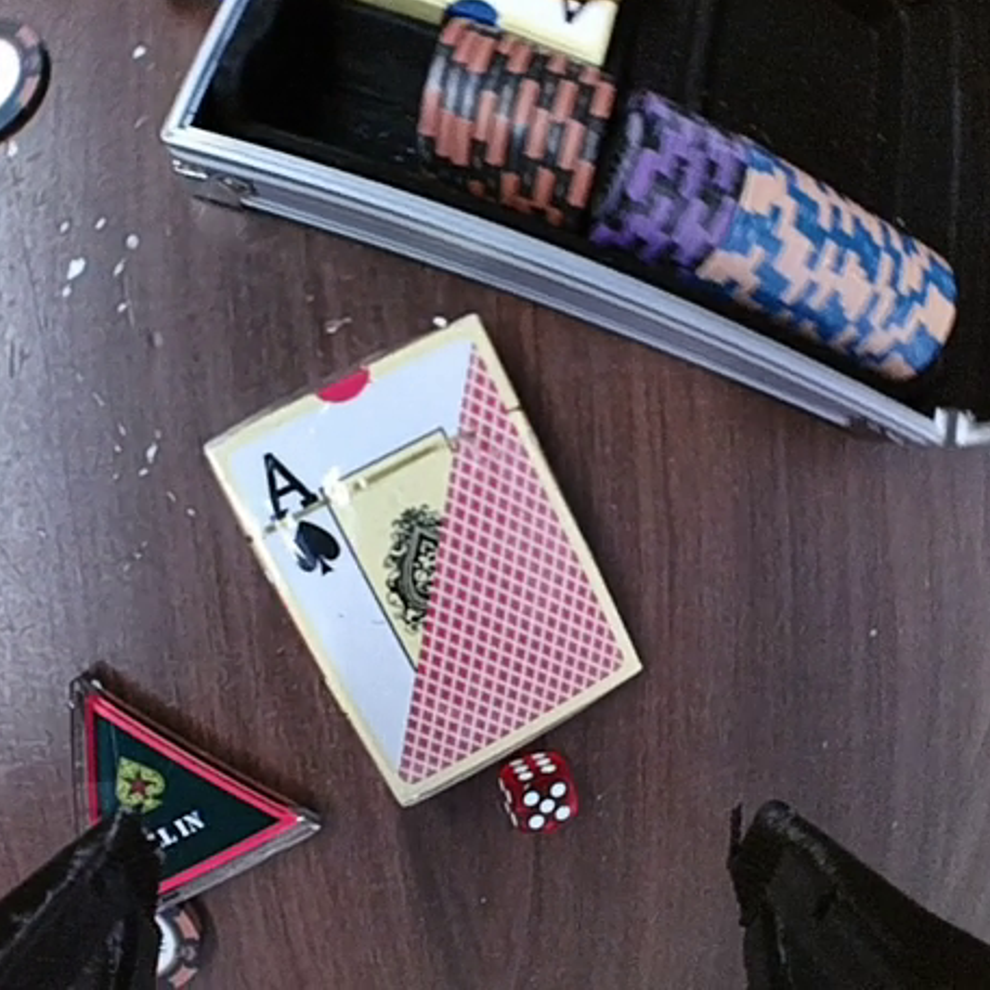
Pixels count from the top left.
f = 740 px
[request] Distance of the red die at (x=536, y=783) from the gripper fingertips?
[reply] Close to 78 millimetres.
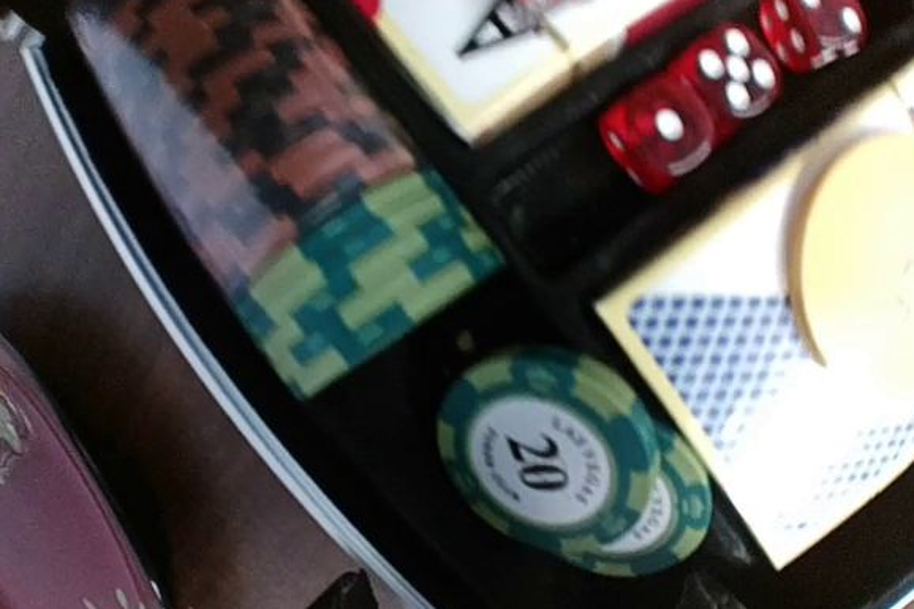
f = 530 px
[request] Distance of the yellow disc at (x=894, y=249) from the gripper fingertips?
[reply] Close to 92 millimetres.
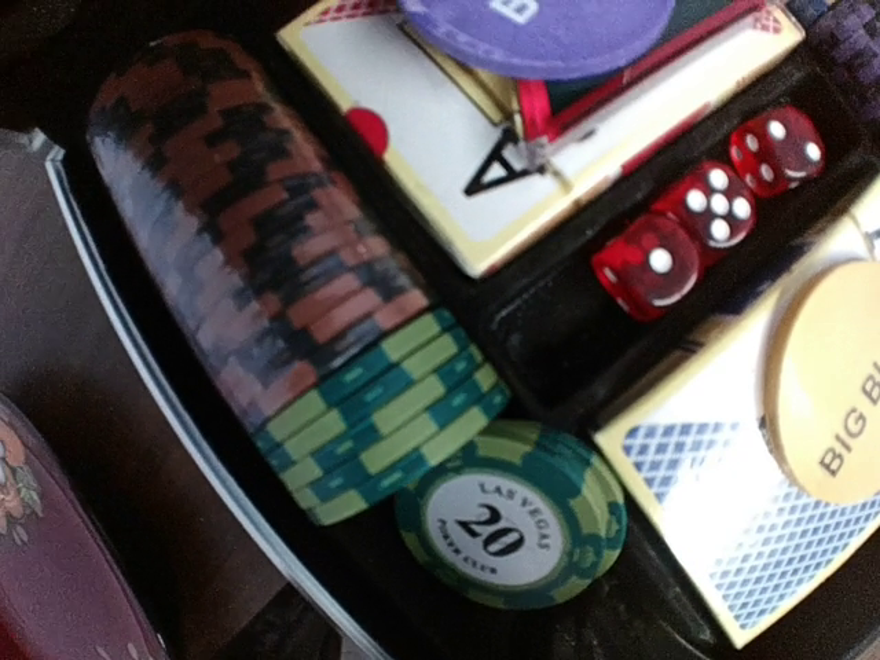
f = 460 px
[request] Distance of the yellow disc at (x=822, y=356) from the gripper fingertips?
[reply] Close to 87 millimetres.
